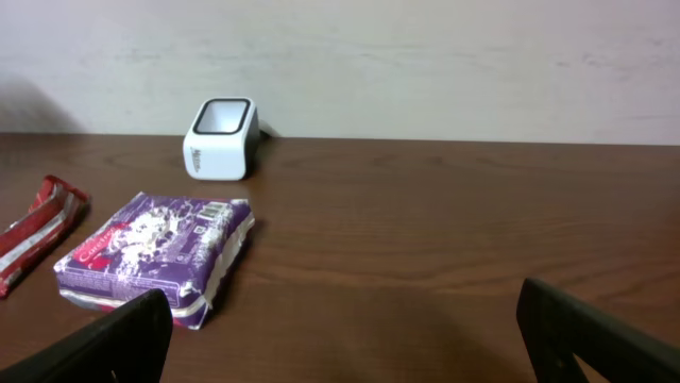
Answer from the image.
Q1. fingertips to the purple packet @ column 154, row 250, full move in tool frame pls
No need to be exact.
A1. Move the gripper 148 millimetres left, 88 millimetres down and 159 millimetres forward.

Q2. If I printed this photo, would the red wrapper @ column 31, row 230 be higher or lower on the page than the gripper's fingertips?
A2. The red wrapper @ column 31, row 230 is higher in the photo.

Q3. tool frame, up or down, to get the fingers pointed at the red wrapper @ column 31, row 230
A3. To aim directly at the red wrapper @ column 31, row 230, the end effector must shift, in its own frame, down.

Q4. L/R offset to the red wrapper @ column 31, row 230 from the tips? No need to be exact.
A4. I'd say 319 millimetres left.

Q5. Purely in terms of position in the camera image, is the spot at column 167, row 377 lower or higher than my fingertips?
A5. In the camera image, the spot at column 167, row 377 appears lower than the fingertips.

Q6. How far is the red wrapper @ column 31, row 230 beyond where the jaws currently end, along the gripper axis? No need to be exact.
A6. Something like 231 millimetres.

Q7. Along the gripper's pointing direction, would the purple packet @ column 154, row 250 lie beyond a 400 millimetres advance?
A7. Nope

